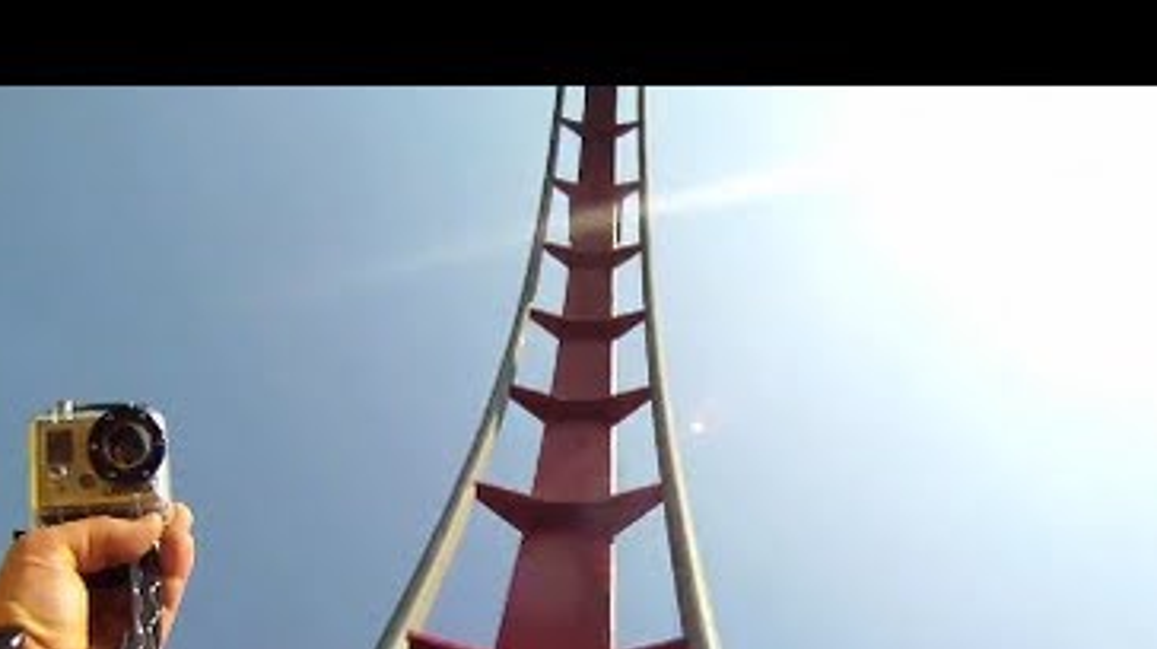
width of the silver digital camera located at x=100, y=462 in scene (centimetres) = 6.9
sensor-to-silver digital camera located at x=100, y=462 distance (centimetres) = 81.9
